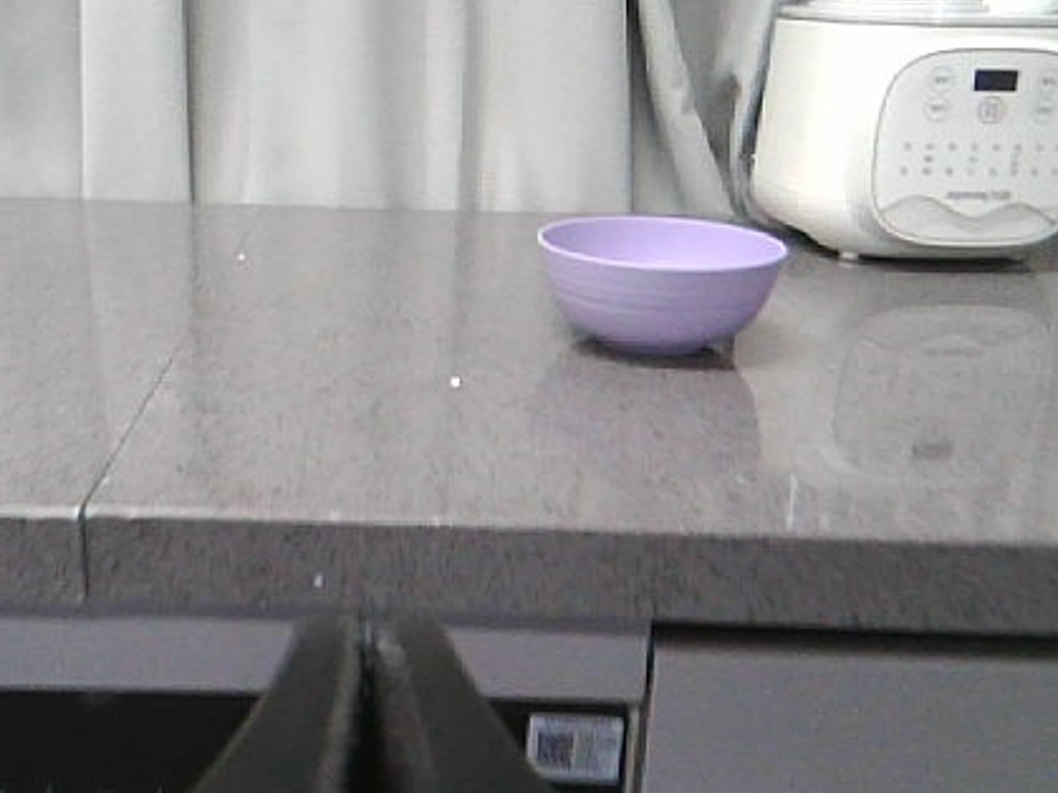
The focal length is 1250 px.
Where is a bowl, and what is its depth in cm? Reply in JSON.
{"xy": [657, 284], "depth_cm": 63.6}
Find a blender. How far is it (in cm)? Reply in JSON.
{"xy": [925, 107], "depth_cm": 83.9}
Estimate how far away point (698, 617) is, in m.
0.491
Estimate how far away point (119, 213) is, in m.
1.033
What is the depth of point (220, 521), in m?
0.482
